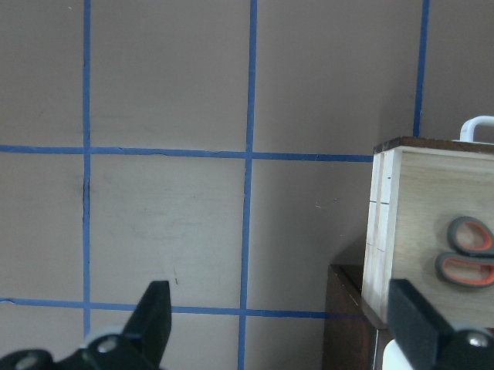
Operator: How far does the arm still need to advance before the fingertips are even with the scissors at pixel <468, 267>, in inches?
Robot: I'd say 9 in.
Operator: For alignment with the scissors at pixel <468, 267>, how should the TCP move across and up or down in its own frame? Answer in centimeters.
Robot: The gripper should go 23 cm right and 6 cm down.
